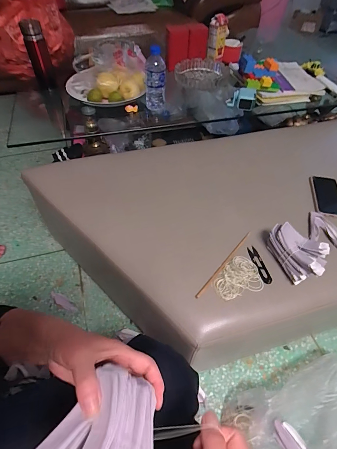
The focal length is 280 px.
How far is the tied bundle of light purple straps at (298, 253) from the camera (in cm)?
62.8
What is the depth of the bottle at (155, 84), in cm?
91.5
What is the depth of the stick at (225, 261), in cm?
64.8
